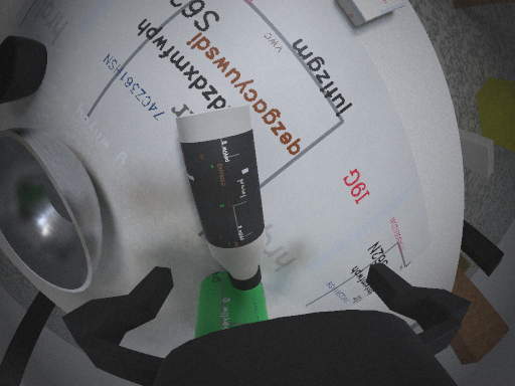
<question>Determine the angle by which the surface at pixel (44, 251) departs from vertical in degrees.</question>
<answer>22</answer>
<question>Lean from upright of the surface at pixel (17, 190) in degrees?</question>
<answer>32</answer>
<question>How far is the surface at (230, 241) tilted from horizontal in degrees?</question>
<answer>4</answer>
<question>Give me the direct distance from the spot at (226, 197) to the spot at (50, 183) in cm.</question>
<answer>19.8</answer>
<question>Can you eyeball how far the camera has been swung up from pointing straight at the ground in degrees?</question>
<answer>26</answer>
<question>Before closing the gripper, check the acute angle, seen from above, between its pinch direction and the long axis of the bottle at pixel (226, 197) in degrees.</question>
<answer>83</answer>
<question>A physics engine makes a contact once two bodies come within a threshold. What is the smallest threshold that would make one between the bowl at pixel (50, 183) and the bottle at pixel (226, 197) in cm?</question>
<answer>7.5</answer>
